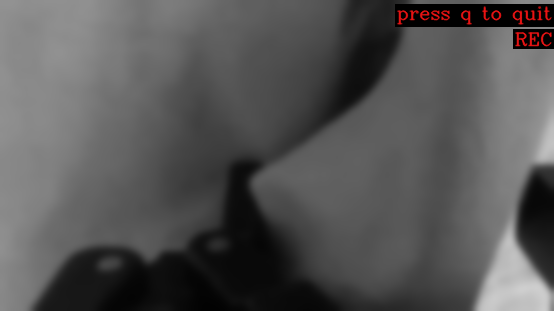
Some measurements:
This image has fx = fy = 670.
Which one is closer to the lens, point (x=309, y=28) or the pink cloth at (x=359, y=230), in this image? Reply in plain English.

That would be the pink cloth at (x=359, y=230).

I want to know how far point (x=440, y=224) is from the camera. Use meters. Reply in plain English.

The depth is 0.120 m.

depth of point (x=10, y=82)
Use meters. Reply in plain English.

Around 0.137 m.

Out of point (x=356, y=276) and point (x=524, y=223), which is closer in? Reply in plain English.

Point (x=356, y=276).

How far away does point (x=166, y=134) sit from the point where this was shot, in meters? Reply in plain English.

Depth: 0.147 m.

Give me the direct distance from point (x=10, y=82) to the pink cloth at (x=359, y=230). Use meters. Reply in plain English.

Straight line: 0.077 m.

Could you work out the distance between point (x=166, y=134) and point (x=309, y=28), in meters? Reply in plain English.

It's about 0.039 m.

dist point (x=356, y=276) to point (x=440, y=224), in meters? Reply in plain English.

Best guess: 0.018 m.

